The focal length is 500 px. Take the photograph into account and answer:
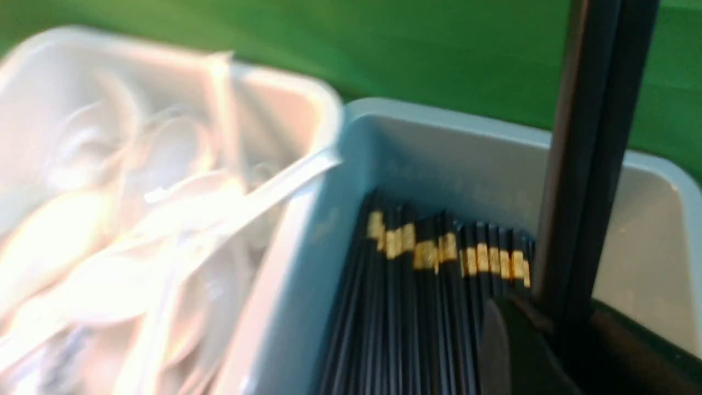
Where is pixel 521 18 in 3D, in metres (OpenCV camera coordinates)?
(0.084, -0.098, 0.262)

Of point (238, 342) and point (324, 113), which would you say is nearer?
point (238, 342)

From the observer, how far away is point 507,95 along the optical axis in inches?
12.00

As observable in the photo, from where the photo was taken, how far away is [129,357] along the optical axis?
0.829 ft

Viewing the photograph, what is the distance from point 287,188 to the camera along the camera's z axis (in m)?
0.29

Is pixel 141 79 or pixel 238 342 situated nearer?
pixel 238 342

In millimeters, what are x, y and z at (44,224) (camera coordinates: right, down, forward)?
(-185, 11, 291)

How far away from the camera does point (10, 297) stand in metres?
0.28

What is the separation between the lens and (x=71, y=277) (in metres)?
0.27

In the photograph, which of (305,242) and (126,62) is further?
(126,62)

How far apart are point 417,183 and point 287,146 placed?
0.331 ft

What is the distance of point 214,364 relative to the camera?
10.43 inches

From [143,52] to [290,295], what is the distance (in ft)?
0.65

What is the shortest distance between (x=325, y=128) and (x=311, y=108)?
2.3 centimetres

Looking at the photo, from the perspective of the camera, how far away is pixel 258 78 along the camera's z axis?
0.32m

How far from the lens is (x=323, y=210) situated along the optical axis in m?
0.30

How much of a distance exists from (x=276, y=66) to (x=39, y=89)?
6.20 inches

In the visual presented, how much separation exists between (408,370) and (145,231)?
18.2 centimetres

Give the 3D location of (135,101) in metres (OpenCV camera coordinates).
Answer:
(-0.153, -0.071, 0.338)

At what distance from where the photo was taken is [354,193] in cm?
35.6

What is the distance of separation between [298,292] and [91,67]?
0.22 m
